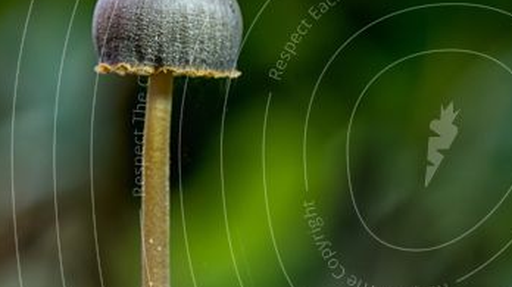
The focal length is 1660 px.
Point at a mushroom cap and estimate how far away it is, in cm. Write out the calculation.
Pixel: (168, 18)
Opposite edges: (94, 11), (243, 25)
Apparent size = √((243 - 94)² + (25 - 11)²) = 150 px
True size ≈ 1.5 cm
Depth = focal length × true size / apparent size = 1660 × 1.5 / 150 = 16.6 cm
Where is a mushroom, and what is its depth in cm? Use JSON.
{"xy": [164, 47], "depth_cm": 16.3}
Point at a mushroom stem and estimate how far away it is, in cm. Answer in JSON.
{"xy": [159, 270], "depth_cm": 17.5}
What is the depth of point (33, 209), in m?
0.219
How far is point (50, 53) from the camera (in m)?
0.209
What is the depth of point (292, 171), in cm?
21.1
